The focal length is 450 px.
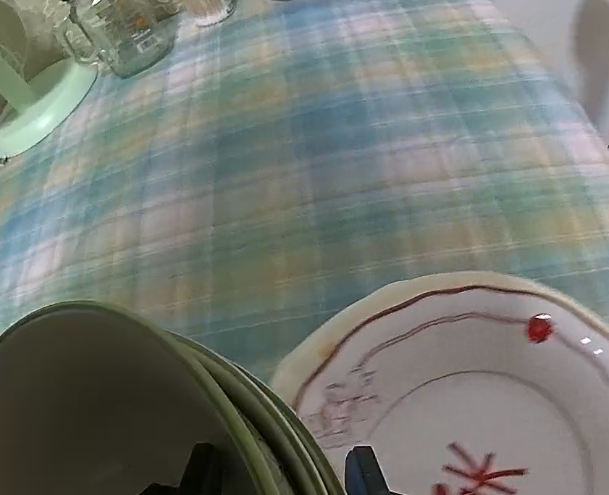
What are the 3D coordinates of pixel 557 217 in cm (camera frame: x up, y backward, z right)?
(2.7, -25.6, 16.2)

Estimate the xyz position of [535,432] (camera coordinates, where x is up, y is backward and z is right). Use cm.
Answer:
(-7.9, -17.3, 10.9)

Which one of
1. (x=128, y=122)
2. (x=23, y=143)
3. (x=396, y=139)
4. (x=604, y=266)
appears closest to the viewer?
(x=604, y=266)

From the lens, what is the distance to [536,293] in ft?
0.598

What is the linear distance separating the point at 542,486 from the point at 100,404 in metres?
0.186

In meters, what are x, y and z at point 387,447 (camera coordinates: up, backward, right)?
(-0.090, -0.188, 0.039)

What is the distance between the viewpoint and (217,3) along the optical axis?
47.1cm

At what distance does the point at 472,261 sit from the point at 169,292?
7.82 inches

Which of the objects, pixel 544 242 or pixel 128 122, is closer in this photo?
pixel 544 242

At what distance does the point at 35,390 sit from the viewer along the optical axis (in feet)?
0.353

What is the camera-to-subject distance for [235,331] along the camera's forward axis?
26.8 cm

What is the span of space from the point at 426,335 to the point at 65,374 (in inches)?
5.79

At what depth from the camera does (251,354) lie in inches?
10.14

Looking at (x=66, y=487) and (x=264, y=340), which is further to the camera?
(x=264, y=340)

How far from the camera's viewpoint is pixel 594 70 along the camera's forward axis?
25.33 inches

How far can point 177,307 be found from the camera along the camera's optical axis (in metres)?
0.289

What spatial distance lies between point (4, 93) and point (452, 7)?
0.535 metres

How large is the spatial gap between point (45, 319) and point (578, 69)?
85.8cm

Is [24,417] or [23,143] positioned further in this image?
[23,143]

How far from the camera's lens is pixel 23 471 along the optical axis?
0.108m

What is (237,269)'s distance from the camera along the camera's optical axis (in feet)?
0.958

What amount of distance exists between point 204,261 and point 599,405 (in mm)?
253

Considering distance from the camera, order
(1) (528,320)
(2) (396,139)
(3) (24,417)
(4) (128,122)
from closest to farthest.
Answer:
(3) (24,417), (1) (528,320), (2) (396,139), (4) (128,122)
